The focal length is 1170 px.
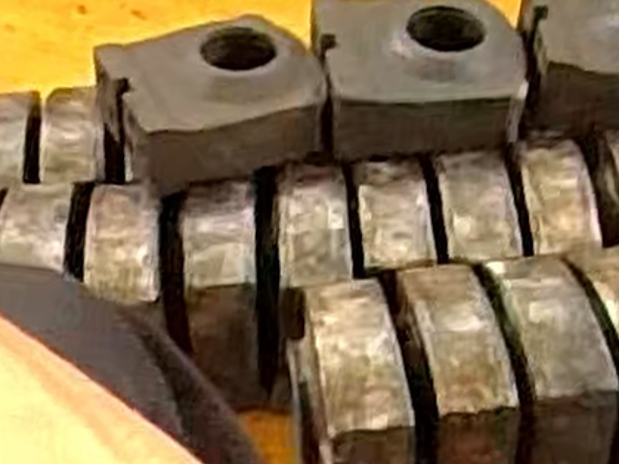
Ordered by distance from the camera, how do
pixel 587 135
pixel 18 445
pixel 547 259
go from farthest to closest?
1. pixel 587 135
2. pixel 547 259
3. pixel 18 445

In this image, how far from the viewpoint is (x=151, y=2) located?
1683mm

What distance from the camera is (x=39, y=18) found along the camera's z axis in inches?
64.59

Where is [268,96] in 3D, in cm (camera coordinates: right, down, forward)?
(-3.7, -12.0, 104.4)

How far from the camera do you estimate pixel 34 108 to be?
46.30 inches

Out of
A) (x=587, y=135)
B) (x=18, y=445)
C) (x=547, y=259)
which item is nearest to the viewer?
(x=18, y=445)

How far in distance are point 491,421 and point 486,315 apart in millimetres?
88

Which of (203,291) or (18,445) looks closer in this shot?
(18,445)

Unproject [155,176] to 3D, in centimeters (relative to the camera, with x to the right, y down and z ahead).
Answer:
(-13.8, -5.0, 105.8)

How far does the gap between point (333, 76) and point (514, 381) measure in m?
0.340

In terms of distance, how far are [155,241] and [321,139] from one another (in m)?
0.174

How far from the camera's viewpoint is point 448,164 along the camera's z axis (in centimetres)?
106.6

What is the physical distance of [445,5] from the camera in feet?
3.687

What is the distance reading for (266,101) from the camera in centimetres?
104.3

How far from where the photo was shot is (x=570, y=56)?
105.5cm

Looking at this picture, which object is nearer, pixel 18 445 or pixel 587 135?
pixel 18 445

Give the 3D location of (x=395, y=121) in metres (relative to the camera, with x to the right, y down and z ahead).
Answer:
(0.077, -0.099, 1.051)

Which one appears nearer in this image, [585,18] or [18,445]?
[18,445]

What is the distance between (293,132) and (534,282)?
26.1 centimetres

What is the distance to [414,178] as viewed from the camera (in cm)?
104.3

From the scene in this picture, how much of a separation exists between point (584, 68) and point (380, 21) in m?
0.191

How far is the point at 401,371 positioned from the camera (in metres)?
0.858

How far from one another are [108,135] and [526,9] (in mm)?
427
